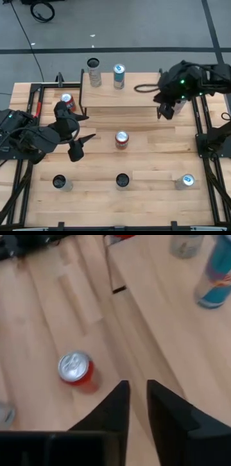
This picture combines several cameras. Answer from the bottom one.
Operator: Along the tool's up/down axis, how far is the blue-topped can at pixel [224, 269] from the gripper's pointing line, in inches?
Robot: Approximately 2.4 inches up.
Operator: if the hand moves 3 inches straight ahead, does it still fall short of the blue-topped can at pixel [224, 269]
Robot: Yes
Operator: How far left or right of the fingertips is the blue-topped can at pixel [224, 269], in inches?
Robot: Maybe 4.9 inches to the right.
